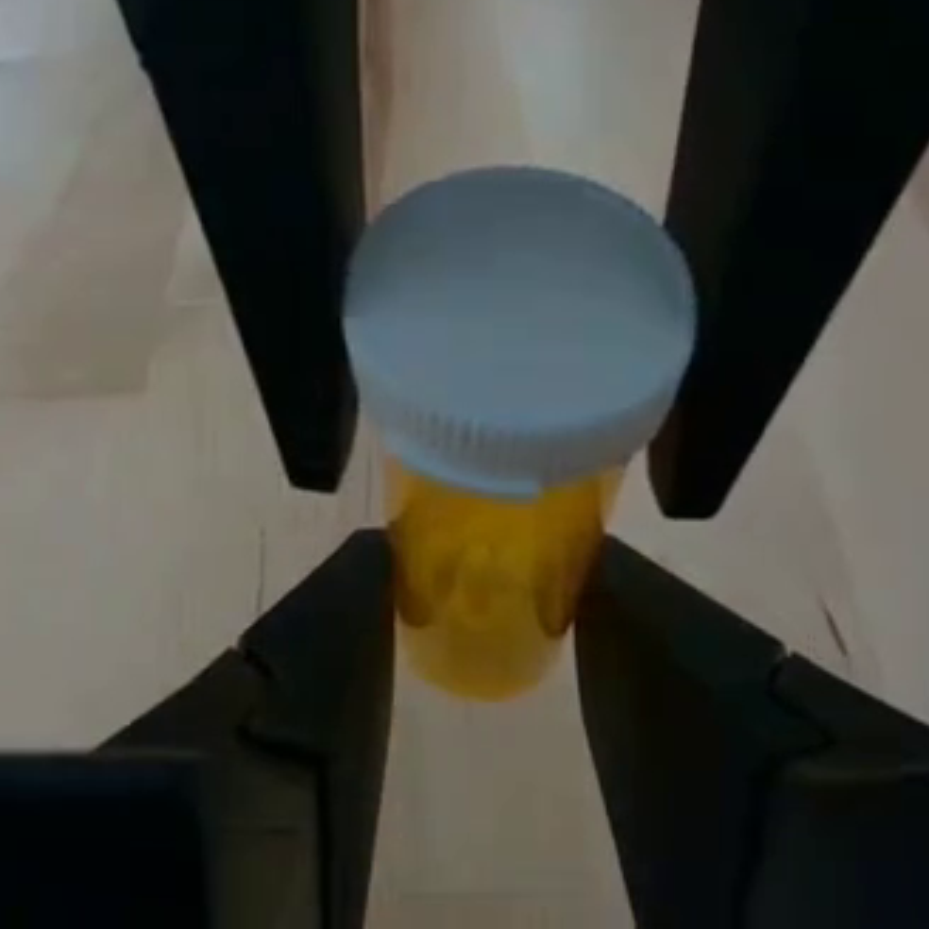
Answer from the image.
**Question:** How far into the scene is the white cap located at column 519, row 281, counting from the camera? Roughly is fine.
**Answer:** I'd say 0.07m.

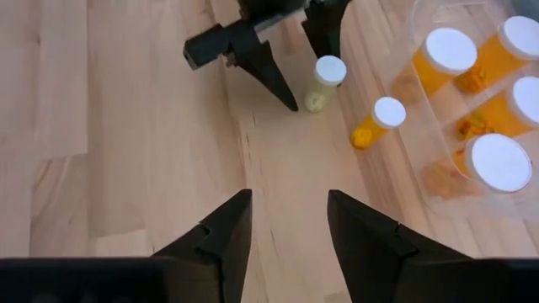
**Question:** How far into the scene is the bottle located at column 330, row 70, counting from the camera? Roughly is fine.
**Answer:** I'd say 0.23m.

